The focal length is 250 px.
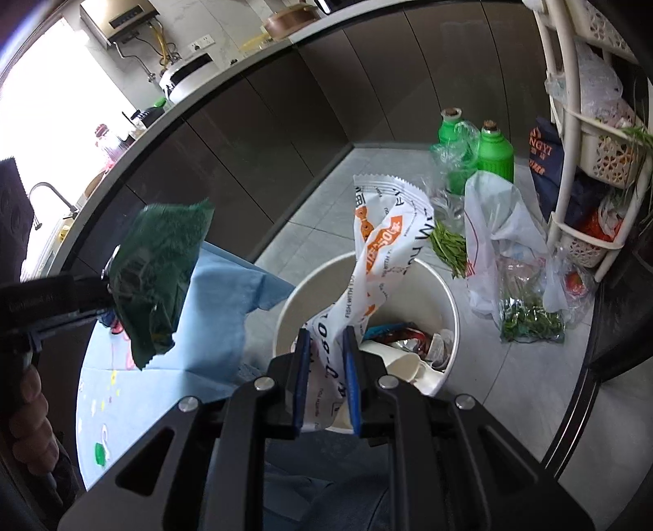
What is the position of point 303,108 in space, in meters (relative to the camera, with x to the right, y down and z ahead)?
(-0.123, -0.826, 1.074)

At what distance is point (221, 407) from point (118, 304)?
76 millimetres

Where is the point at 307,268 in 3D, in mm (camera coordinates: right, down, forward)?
(-79, -12, 1011)

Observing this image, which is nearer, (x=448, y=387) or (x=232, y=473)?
(x=232, y=473)

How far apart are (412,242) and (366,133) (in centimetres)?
137.8

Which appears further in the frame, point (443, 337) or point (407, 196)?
point (443, 337)

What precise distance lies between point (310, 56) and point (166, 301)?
4.444ft

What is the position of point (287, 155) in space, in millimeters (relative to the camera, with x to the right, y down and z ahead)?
(-196, -568, 1120)

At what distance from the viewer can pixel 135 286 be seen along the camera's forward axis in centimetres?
9.9

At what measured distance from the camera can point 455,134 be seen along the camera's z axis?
557mm

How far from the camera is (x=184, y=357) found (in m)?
0.19

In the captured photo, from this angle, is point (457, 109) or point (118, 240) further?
point (118, 240)

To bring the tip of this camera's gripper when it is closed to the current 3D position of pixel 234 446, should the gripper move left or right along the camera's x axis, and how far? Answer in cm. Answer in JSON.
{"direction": "left", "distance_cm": 2.5}

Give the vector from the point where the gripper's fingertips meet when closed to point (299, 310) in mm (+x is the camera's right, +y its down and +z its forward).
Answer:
(-35, 11, 173)

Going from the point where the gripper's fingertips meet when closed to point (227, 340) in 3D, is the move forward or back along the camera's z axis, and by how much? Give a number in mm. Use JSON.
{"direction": "forward", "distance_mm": 91}

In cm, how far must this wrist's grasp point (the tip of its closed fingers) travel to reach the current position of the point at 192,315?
16.2

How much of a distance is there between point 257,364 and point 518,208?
0.97 metres

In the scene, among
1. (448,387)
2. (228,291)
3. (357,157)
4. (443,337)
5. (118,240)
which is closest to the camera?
(228,291)

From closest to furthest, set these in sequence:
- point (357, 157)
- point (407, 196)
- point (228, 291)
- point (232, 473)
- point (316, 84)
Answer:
point (232, 473)
point (407, 196)
point (228, 291)
point (316, 84)
point (357, 157)

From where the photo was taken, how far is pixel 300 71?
3.179 ft

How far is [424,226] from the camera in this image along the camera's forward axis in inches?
3.68

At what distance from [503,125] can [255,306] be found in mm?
1077

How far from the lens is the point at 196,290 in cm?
24.3

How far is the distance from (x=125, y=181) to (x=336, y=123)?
1.13 metres

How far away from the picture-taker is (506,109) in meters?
0.62

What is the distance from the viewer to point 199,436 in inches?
2.09

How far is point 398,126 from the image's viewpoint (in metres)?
1.06
